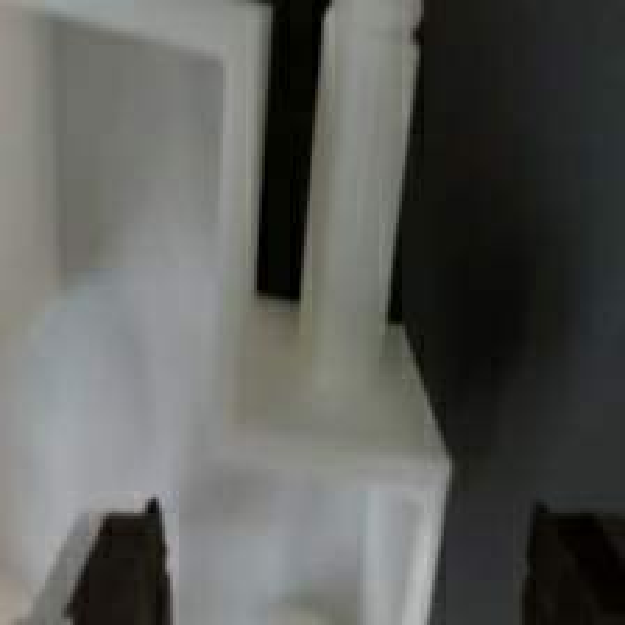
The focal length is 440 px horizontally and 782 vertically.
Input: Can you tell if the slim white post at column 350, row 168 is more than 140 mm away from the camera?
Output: Nope
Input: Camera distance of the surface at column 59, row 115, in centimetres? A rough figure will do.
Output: 8
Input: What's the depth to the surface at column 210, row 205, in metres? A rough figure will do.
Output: 0.08
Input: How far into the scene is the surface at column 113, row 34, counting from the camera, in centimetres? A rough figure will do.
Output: 7
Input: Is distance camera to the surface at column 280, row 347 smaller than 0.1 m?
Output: Yep
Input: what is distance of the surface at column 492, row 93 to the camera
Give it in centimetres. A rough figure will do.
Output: 8
